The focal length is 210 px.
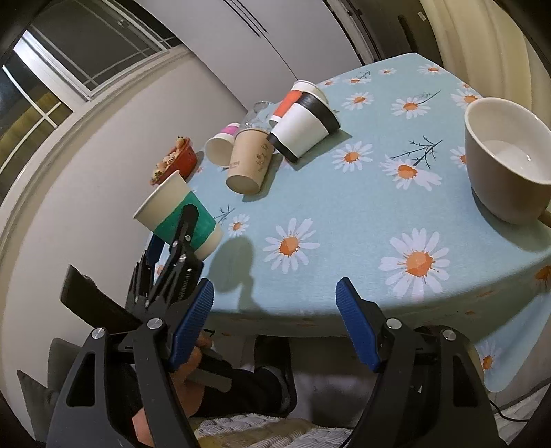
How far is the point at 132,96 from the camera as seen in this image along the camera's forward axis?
0.749 m

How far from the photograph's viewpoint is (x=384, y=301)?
0.141 meters

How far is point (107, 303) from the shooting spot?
0.374ft

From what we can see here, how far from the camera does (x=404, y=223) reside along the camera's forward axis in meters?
0.160

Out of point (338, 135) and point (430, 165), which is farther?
point (338, 135)

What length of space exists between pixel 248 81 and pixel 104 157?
121.3 centimetres

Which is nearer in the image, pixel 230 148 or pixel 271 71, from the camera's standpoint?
pixel 230 148

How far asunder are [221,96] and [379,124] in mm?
1548

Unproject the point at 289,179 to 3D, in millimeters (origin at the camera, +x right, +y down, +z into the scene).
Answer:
(23, -69, 287)

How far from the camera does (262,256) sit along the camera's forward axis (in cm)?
24.2

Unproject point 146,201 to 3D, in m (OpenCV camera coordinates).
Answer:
(-0.122, -0.026, 0.177)

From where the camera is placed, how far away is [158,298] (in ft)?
0.482

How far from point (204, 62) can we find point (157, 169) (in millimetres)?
1322

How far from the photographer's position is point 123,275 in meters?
0.654

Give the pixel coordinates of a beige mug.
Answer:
(506, 159)

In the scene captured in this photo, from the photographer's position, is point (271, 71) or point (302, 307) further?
point (271, 71)

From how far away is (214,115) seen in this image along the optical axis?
4.232 ft

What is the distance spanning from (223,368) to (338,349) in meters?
0.404

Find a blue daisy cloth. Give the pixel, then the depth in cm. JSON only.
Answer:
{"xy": [344, 214], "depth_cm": 20.5}
